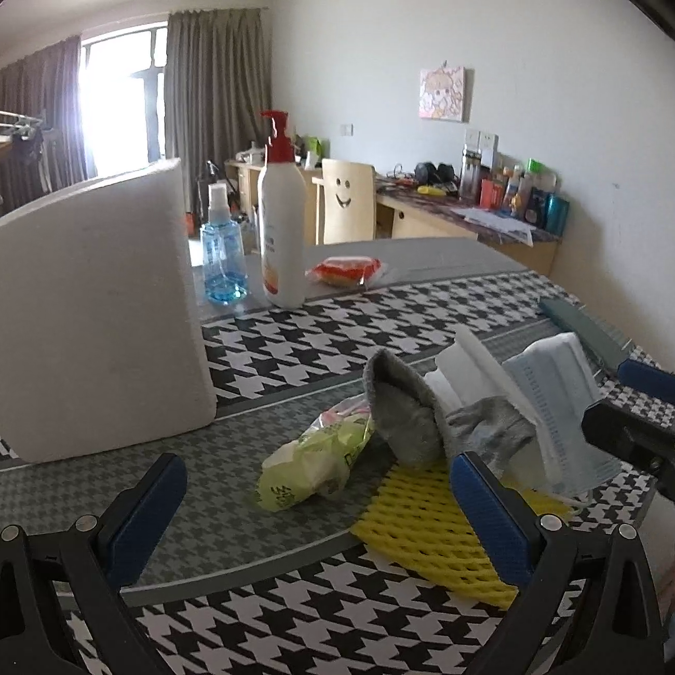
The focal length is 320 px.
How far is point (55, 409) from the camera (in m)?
0.144
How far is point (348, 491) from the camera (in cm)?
17.2
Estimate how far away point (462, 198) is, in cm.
106.0
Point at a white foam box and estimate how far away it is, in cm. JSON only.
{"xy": [71, 333], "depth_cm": 12.5}
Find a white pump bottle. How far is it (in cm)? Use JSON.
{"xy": [282, 229], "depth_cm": 27.6}
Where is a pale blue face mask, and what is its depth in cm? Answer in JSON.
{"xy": [558, 410], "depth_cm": 13.7}
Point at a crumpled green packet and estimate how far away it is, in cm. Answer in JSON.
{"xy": [315, 462], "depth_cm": 14.6}
